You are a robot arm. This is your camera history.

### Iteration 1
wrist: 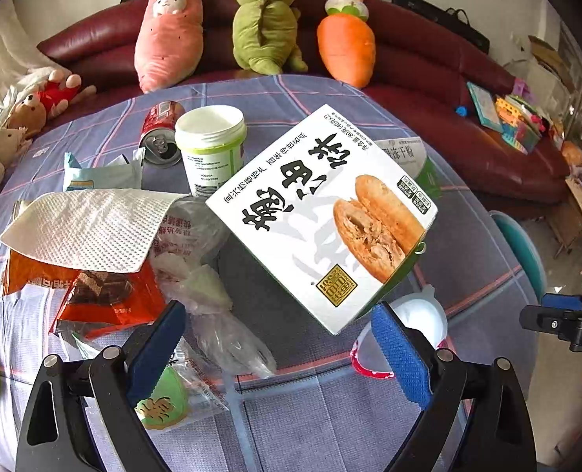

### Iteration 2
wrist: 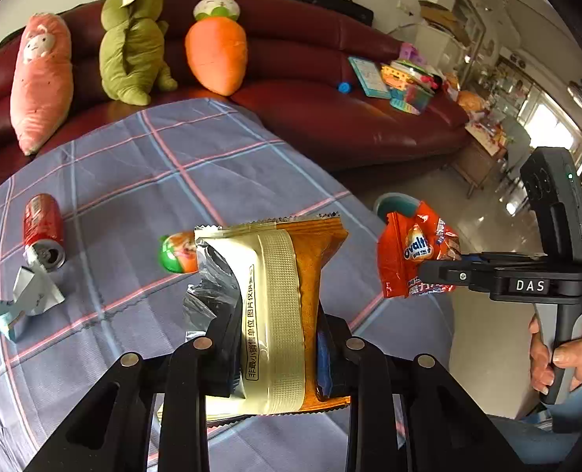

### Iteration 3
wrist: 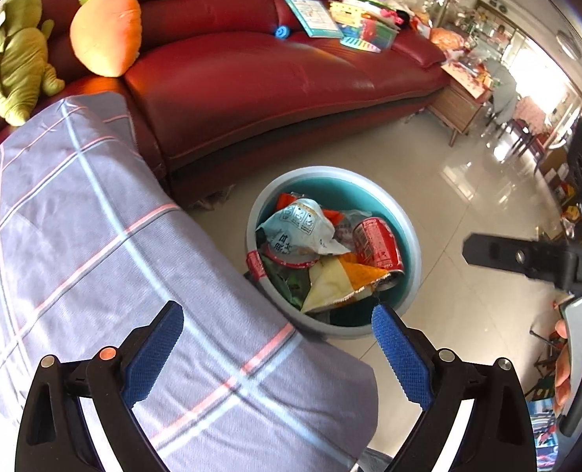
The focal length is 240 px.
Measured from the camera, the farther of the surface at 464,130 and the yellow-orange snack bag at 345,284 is the surface at 464,130.
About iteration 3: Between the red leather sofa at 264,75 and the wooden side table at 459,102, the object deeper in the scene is the wooden side table.
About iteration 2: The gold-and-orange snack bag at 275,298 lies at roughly 9 cm from the camera.
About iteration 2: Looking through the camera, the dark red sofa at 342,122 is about 72 cm away.
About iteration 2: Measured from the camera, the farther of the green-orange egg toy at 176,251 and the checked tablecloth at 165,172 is the checked tablecloth.
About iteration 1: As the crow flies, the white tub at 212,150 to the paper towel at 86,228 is 10 cm.
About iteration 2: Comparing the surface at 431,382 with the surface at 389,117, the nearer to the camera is the surface at 431,382.
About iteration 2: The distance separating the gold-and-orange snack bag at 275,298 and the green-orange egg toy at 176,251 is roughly 18 cm.
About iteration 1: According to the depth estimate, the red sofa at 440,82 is 87 cm from the camera.
